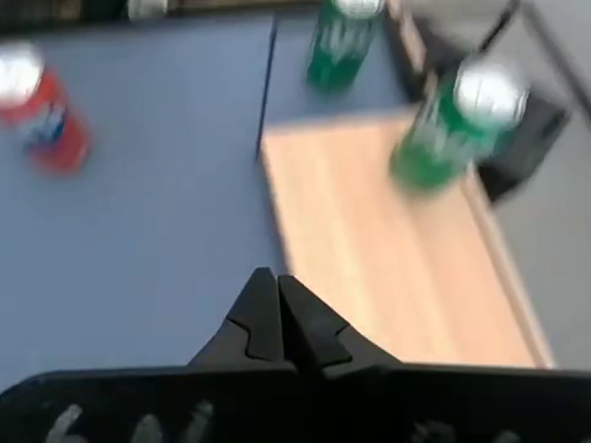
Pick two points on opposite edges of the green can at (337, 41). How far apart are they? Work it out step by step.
True size ≈ 6.1 cm
Edges: (314, 36), (368, 49)
Size in pixels = √((368 - 314)² + (49 - 36)²) = 56 px
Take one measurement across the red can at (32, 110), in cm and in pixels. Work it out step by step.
True size ≈ 5.9 cm
Edges: (7, 127), (64, 90)
Size in pixels = √((64 - 7)² + (127 - 90)²) = 68 px
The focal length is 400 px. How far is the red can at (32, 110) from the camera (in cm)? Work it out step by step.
Distance = focal length · true size / size in pixels = 400 · 5.9 / 68 = 34.7 cm
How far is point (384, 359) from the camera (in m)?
0.063
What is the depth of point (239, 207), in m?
0.438
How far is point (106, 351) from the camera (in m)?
0.378
